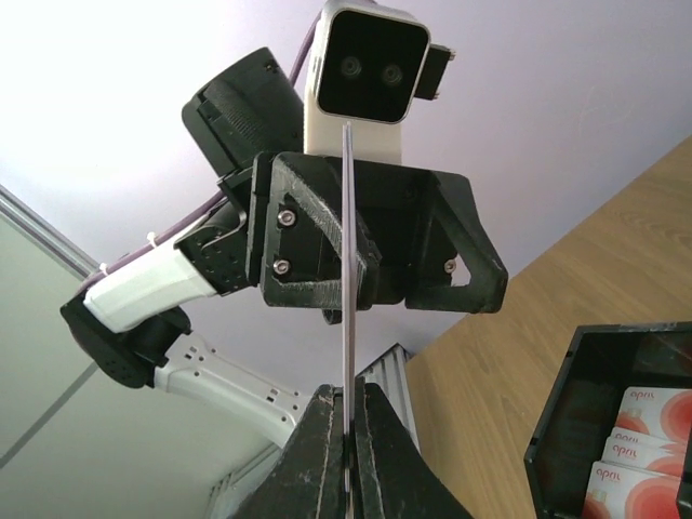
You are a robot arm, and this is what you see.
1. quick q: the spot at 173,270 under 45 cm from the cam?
Yes
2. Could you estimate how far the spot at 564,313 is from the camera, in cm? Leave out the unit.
54.8
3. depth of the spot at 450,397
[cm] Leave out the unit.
59.9
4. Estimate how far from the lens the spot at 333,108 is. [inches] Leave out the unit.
7.3
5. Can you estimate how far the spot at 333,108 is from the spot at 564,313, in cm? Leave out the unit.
48.4
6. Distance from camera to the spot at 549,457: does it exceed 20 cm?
Yes
